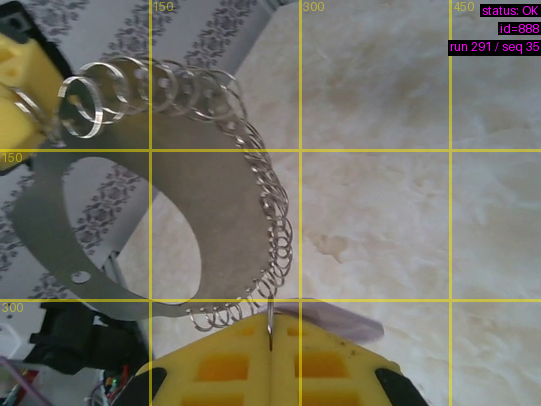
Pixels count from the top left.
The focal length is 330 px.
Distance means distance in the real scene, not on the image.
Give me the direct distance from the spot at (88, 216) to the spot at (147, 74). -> 720 millimeters
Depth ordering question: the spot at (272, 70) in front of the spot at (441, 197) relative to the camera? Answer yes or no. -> No
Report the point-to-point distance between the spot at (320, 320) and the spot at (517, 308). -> 217 millimeters
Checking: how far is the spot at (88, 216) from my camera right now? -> 746 millimeters
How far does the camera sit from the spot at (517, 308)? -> 232 millimeters
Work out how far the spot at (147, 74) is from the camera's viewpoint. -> 129 millimeters
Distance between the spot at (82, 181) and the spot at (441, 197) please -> 703 millimeters
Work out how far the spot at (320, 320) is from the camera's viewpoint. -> 92 millimeters
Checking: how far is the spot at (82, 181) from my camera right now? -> 719 millimeters
